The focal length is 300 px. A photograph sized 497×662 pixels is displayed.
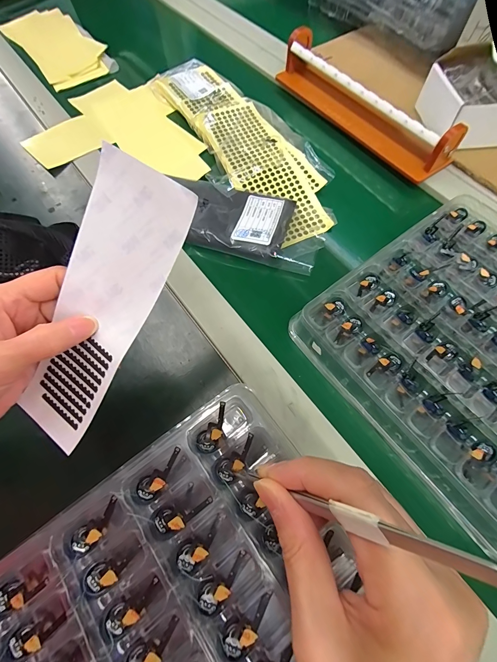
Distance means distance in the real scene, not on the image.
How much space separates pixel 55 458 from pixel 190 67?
60.2cm

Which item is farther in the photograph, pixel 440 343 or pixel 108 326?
pixel 440 343

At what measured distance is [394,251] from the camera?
1.074ft

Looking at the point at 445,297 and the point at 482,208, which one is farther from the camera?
the point at 482,208

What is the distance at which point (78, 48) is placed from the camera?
1.960ft

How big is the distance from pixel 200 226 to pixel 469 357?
0.308m

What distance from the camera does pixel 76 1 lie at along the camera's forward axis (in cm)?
68.7

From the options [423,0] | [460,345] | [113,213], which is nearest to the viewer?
[113,213]

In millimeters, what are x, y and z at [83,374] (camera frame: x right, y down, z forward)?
(-113, 29, 206)

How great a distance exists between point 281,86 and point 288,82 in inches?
0.56

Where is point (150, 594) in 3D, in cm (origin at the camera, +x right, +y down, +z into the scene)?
(-5.8, 15.5, 17.7)

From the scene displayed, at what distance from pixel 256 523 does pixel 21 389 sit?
0.188 metres

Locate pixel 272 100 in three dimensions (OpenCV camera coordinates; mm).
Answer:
(43, -408, 534)

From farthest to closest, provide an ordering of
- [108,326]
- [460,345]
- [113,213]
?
[460,345]
[108,326]
[113,213]

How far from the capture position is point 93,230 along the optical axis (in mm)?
183

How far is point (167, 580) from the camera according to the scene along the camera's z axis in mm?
180

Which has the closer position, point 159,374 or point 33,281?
point 33,281

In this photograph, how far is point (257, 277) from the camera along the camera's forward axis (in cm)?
37.5

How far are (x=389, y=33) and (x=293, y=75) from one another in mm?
195

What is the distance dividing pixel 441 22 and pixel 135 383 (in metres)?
0.662

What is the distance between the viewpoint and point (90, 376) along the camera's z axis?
0.204 metres

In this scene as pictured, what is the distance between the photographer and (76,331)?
0.634 ft

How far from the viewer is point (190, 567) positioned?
18.5cm
